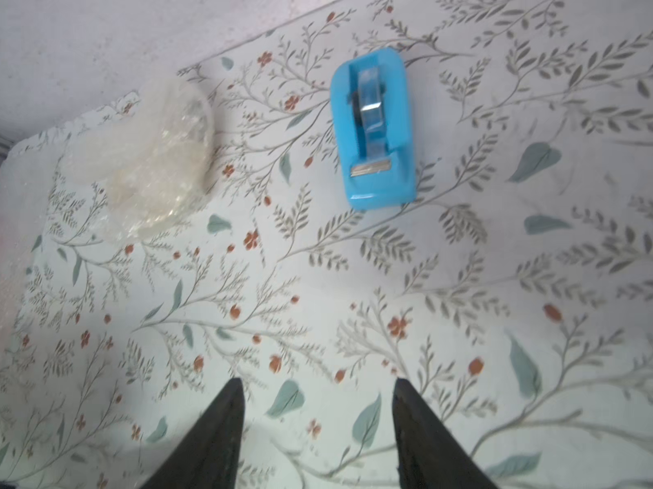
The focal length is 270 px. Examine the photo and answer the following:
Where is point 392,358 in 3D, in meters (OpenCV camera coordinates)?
(0.043, 0.070, 0.184)

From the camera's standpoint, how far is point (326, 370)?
0.650 ft

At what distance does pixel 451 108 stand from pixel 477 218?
83 millimetres

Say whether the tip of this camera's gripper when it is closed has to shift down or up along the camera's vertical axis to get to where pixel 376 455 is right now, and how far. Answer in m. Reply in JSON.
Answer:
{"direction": "down", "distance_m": 0.074}

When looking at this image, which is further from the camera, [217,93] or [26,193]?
[26,193]

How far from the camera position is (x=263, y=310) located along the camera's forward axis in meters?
0.228

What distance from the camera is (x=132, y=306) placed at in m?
0.289

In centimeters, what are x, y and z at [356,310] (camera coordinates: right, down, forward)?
(2.1, 4.4, 20.0)

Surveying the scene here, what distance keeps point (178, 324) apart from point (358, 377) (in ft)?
0.587

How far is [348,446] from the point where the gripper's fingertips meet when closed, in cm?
11.5

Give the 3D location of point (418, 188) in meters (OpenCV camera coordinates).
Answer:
(0.067, -0.038, 0.204)

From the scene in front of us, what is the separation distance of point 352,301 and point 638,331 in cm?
15.1

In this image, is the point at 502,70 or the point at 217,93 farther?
the point at 217,93

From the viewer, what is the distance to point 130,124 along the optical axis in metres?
0.275

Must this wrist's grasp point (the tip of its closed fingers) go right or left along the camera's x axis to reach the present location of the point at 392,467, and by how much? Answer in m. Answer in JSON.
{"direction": "right", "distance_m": 0.042}

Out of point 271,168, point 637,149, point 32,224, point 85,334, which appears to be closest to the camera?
point 637,149

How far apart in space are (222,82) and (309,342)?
0.962 feet

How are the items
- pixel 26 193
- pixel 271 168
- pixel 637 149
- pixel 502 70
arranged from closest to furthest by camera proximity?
pixel 637 149, pixel 502 70, pixel 271 168, pixel 26 193

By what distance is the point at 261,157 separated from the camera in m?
0.267

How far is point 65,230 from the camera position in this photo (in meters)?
0.377

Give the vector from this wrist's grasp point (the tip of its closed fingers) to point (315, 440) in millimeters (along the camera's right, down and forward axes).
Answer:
(-5, 76, 94)

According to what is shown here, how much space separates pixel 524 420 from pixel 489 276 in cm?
7.4

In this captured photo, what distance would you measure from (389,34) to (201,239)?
25.2cm

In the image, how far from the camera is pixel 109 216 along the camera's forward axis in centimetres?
27.2

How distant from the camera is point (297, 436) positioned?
0.195 meters

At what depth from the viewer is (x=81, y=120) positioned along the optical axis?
43.7cm

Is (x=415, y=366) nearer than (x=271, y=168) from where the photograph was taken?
Yes
